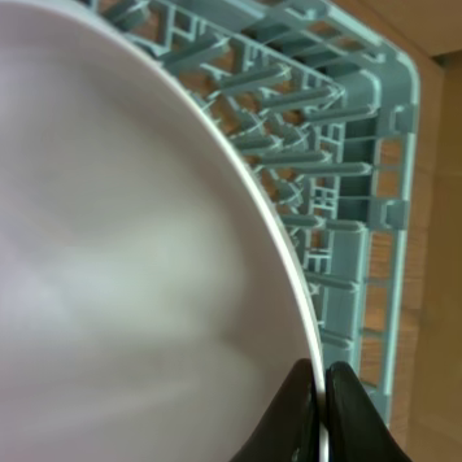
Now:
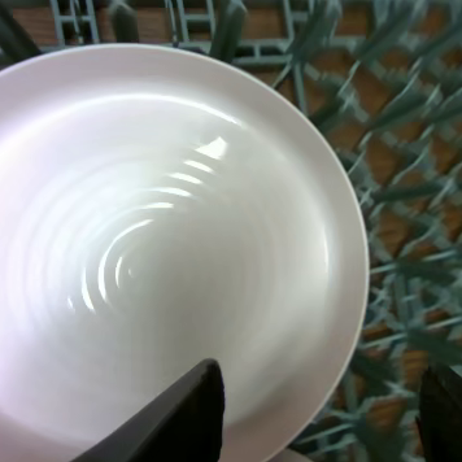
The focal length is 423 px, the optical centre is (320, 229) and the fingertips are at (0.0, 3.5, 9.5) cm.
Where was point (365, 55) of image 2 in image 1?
[225, 88]
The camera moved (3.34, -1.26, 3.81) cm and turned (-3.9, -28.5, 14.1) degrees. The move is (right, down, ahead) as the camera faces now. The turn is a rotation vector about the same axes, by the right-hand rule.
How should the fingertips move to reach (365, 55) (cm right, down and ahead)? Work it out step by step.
In image 1: (225, 88)
Lens distortion: small
Without the rotation = (225, 88) rotated by (3.9, 28.5, -14.1) degrees = (402, 58)
Disparity in x = 402 - 365 = 37 px
Pixels from centre = 402 - 320 = 82 px
Depth = (focal length * move right - pixels from centre * move ahead) / disparity = (423 * 3.34 - 82 * 3.81) / 37 = (1412.82 - 312.42) / 37 = 1100.4 / 37 = 29.7 cm
Right of the camera = (x - centre x) * depth / focal length = (365 - 320) * 29.7 / 423 = 3.2 cm
Down from the camera = (y - centre y) * depth / focal length = (55 - 229) * 29.7 / 423 = -12.2 cm
Offset = (right, down, depth) - fingertips = (3.2, -12.2, 29.7) - (0.0, 3.5, 9.5) = (3.2, -15.7, 20.2) cm
Between the fingers? no
